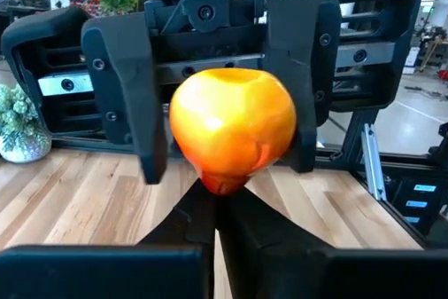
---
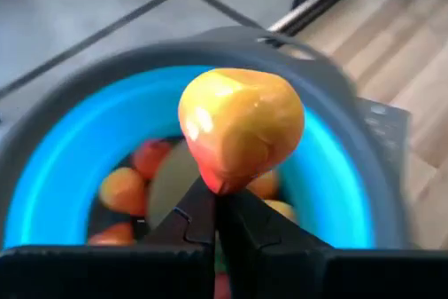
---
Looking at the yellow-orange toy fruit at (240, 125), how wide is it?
about 3.4 cm
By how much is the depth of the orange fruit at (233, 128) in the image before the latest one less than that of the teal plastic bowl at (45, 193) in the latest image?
9.6 cm
